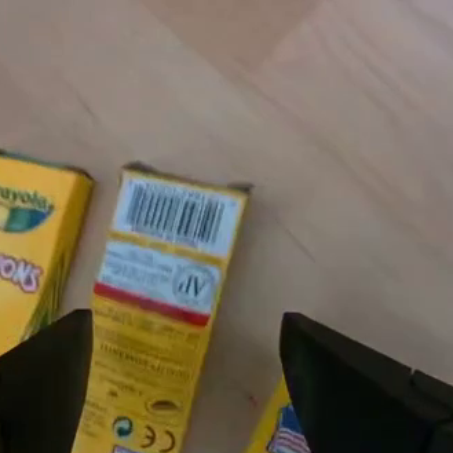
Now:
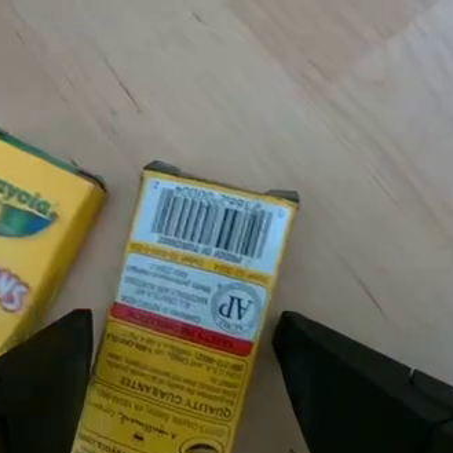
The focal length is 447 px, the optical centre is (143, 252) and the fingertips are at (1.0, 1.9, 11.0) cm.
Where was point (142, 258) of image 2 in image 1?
[118, 244]
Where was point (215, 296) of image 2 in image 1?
[176, 276]
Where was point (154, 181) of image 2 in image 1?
[129, 179]
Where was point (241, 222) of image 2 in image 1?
[198, 212]
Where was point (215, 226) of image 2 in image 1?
[176, 216]
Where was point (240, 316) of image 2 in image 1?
[196, 292]
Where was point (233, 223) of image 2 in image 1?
[191, 214]
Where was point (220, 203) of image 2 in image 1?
[181, 196]
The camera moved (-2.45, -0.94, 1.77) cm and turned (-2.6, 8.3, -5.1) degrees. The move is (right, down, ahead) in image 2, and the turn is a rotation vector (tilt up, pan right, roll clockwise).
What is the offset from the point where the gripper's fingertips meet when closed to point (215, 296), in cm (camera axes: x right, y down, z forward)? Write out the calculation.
Match in image 1: (176, 276)
Lens distortion: small
With the camera's turn undone = (176, 276) rotated by (2.6, -8.3, 5.1) degrees = (110, 256)
Parallax in x = 110 - 215 = -105 px
Pixels from centre = 110 - 143 = -33 px
Depth = (focal length * move right - pixels from centre * move ahead) / parallax = (447 * (-2.45) - (-33) * 1.77) / (-105) = (-1095.15 - (-58.41)) / (-105) = -1036.74 / (-105) = 9.9 cm
Right of the camera = (x - centre x) * depth / focal length = (215 - 143) * 9.9 / 447 = 1.6 cm
Down from the camera = (y - centre y) * depth / focal length = (296 - 252) * 9.9 / 447 = 1.0 cm
Offset = (right, down, depth) - fingertips = (1.6, 1.0, 9.9) - (1.0, 1.9, 11.0) = (0.6, -0.9, -1.1) cm
Is that point where the fingertips would close? maybe
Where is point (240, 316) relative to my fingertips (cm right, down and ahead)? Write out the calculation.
Match in image 1: (196, 292)
Lens distortion: small
With the camera's turn undone = (196, 292) rotated by (2.6, -8.3, 5.1) degrees = (128, 273)
Parallax in x = 128 - 240 = -112 px
Pixels from centre = 128 - 143 = -15 px
Depth = (focal length * move right - pixels from centre * move ahead) / parallax = (447 * (-2.45) - (-15) * 1.77) / (-112) = (-1095.15 - (-26.55)) / (-112) = -1068.6 / (-112) = 9.5 cm
Right of the camera = (x - centre x) * depth / focal length = (240 - 143) * 9.5 / 447 = 2.1 cm
Down from the camera = (y - centre y) * depth / focal length = (316 - 252) * 9.5 / 447 = 1.4 cm
Offset = (right, down, depth) - fingertips = (2.1, 1.4, 9.5) - (1.0, 1.9, 11.0) = (1.1, -0.5, -1.5) cm
Is that point where the fingertips would close? yes
